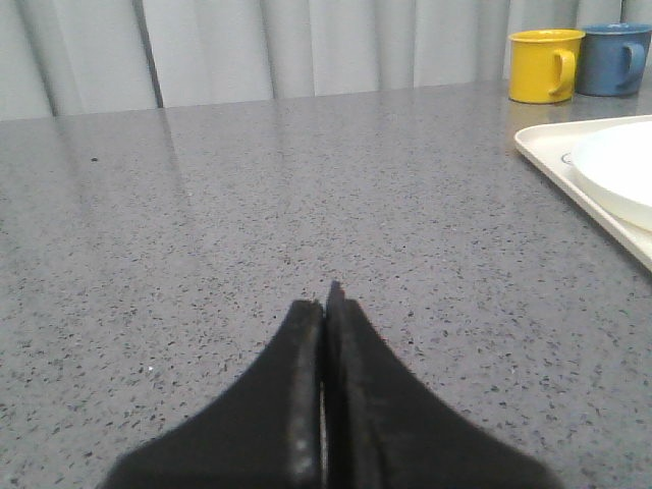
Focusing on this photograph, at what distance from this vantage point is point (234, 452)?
60 mm

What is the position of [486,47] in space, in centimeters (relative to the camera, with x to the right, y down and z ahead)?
(21.5, -23.5, 67.7)

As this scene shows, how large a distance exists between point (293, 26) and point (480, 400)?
58.4cm

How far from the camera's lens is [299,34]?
667 millimetres

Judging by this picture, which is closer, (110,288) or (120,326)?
(120,326)

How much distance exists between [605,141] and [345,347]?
0.370m

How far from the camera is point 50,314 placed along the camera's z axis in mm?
265

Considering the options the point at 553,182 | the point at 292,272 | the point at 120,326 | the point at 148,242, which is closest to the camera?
the point at 120,326

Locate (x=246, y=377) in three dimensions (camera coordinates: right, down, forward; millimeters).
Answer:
(-13, 25, 82)

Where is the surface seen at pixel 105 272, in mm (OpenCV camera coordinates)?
(-132, 30, 300)

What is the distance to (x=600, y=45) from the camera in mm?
541

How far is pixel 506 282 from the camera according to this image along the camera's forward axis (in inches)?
10.08

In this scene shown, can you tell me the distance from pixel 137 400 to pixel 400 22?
59.6 centimetres

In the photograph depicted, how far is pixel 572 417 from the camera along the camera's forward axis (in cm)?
17.9

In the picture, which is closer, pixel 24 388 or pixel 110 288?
pixel 24 388

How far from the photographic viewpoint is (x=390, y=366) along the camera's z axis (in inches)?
3.42

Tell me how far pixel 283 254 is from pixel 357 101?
395 mm

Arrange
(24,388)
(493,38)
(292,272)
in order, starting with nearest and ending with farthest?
(24,388) < (292,272) < (493,38)

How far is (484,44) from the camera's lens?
67.5 centimetres

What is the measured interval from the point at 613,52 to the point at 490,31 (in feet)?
0.577

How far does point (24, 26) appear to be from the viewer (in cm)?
64.3

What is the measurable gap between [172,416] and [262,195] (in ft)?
0.712

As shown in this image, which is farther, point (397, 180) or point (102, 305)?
point (397, 180)
